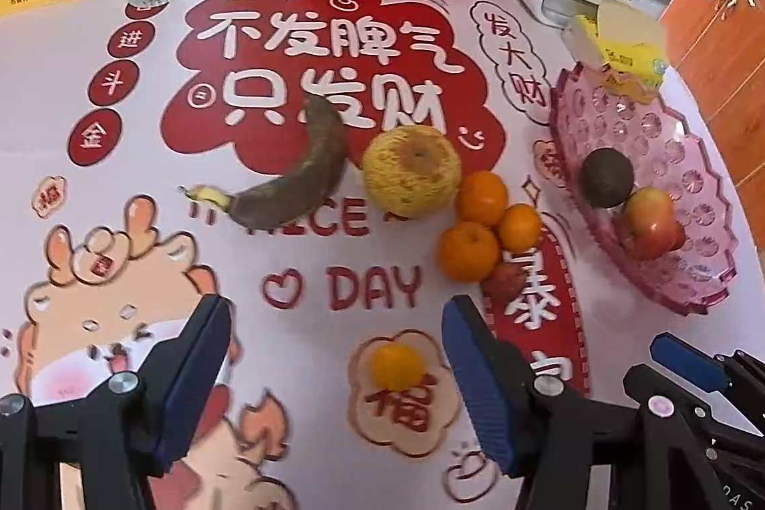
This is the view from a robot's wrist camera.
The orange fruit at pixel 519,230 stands 1.4 inches high.
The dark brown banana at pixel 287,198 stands 1.2 inches high.
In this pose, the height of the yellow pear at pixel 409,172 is 2.4 inches.
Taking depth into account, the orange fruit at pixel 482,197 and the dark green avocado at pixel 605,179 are 5.2 inches apart.
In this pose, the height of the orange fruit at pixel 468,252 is 1.4 inches.
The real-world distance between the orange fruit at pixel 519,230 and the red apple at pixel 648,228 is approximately 5.4 inches.
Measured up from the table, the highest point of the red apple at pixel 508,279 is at 1.1 inches.
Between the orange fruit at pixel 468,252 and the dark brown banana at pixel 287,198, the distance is 5.2 inches.
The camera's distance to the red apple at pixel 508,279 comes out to 10.9 inches.
